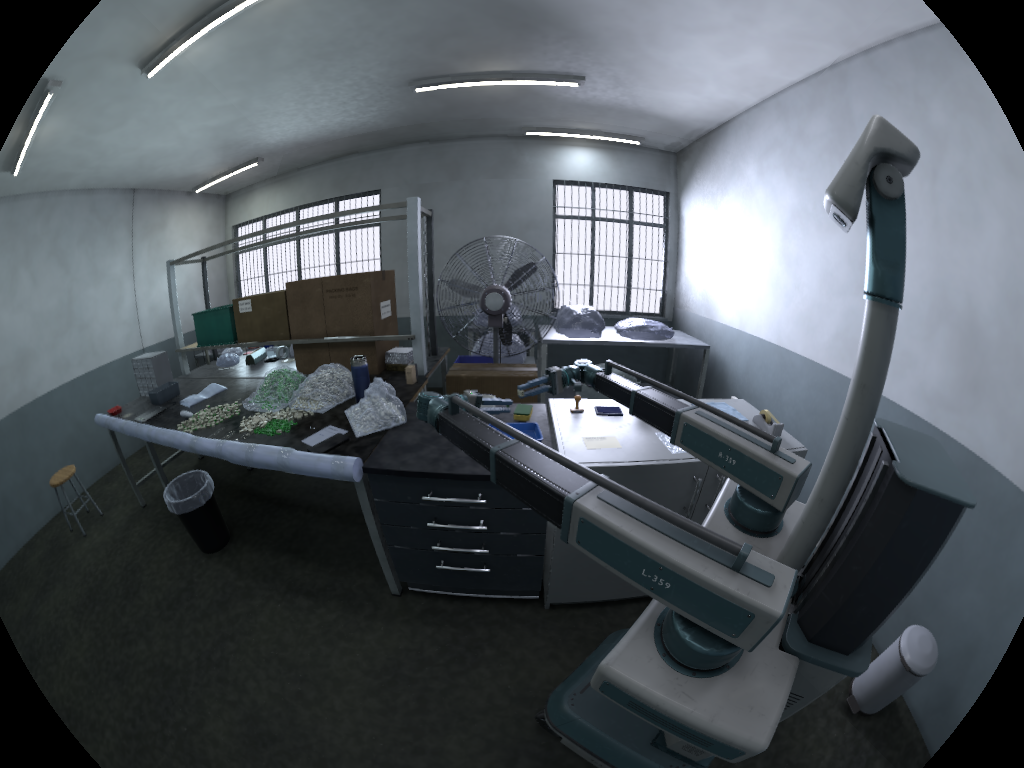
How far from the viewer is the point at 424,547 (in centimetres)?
113.0

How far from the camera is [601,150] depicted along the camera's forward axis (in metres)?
2.897

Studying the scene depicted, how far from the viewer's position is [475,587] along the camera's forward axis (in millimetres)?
1206

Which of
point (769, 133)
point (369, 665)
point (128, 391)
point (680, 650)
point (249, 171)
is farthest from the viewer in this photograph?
point (249, 171)

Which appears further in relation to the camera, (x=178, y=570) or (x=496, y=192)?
(x=496, y=192)

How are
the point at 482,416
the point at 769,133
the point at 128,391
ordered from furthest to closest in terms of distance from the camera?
the point at 128,391, the point at 769,133, the point at 482,416

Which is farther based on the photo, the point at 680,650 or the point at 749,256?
the point at 749,256

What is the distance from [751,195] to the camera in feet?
5.917

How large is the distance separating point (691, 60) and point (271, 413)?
10.019ft

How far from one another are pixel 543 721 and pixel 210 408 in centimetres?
209.4

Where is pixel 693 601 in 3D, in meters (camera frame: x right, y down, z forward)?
(0.214, 0.257, 0.302)

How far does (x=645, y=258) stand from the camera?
10.825 feet

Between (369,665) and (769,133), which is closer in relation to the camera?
(369,665)

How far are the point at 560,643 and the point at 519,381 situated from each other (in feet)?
4.222

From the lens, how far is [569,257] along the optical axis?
134.44 inches

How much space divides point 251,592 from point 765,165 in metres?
4.034

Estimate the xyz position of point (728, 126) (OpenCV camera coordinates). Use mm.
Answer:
(1792, -2131, 1816)

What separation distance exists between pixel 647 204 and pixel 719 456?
3.490 m

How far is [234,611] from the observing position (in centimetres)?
96.5

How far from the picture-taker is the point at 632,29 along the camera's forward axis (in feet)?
3.316

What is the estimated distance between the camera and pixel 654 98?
1773 mm

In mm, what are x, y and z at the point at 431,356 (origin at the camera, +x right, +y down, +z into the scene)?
(-547, -187, 2256)

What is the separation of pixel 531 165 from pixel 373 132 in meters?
1.641
